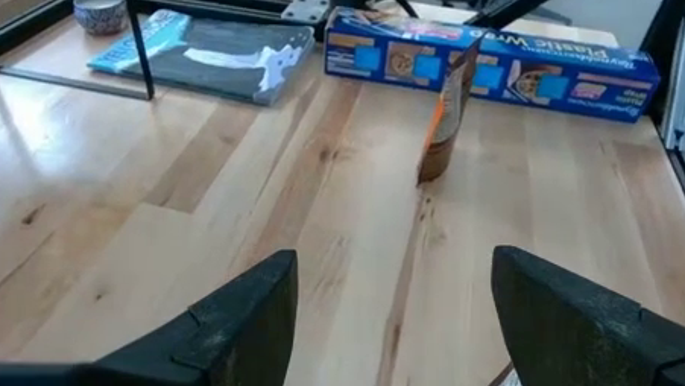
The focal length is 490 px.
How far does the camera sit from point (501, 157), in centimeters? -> About 46.7 cm from the camera.
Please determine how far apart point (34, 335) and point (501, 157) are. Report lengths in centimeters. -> I'd say 39.9 cm.
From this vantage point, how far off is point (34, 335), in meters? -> It's 0.304 m away.
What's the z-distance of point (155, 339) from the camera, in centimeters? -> The camera is 6.6 cm from point (155, 339).
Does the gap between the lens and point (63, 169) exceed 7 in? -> yes
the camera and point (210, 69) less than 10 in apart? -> no
